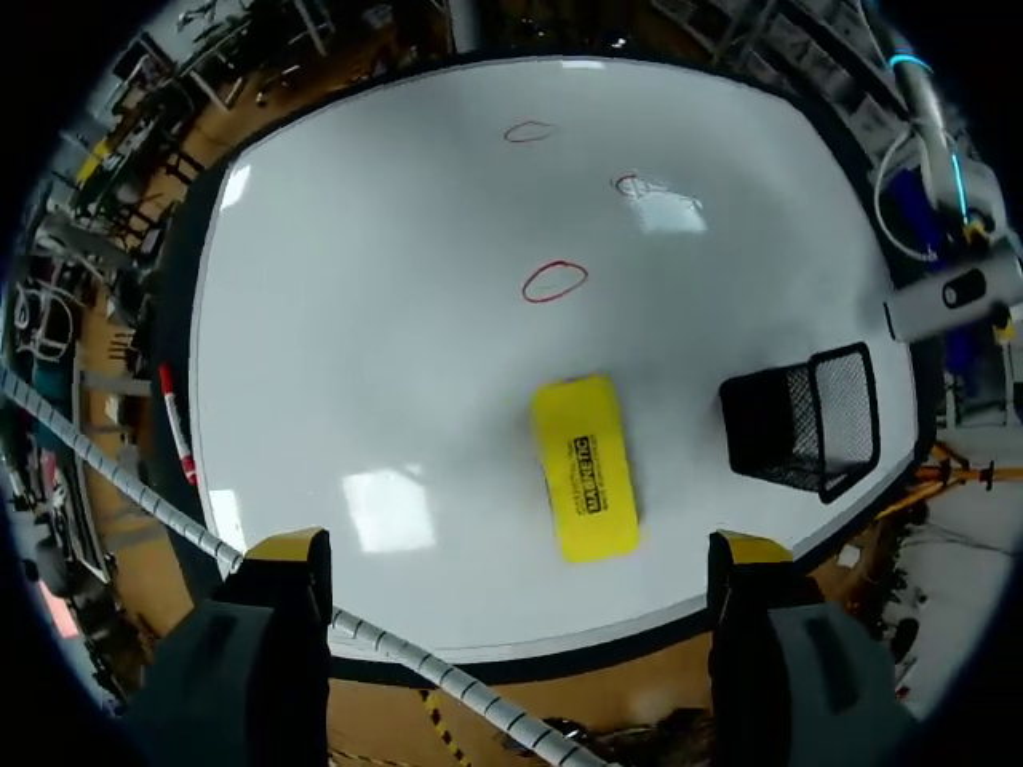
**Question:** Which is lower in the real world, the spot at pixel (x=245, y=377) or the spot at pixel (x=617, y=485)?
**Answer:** spot at pixel (x=245, y=377)

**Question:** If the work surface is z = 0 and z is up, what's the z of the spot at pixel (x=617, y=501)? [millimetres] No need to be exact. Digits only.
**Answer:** 25

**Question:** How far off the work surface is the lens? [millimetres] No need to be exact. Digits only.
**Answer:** 218

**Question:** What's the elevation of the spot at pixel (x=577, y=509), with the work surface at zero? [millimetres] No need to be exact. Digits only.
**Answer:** 25

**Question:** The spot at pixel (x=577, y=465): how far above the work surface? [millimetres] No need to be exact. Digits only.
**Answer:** 25

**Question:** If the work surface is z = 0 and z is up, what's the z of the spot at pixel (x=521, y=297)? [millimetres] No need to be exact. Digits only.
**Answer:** 0

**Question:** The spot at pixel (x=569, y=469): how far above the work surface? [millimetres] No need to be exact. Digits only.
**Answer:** 25

